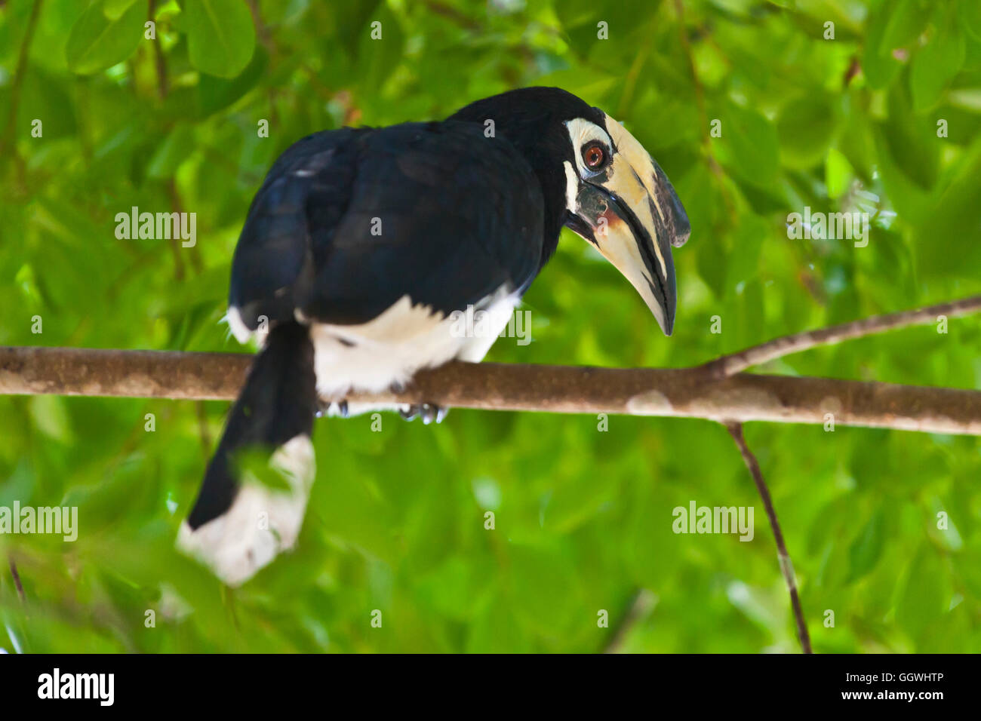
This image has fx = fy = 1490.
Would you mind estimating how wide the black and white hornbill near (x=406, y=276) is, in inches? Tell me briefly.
The real-world width of the black and white hornbill near (x=406, y=276) is close to 7 in.
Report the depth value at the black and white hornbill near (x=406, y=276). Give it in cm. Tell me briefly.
The distance between the lens and the black and white hornbill near (x=406, y=276) is 94 cm.
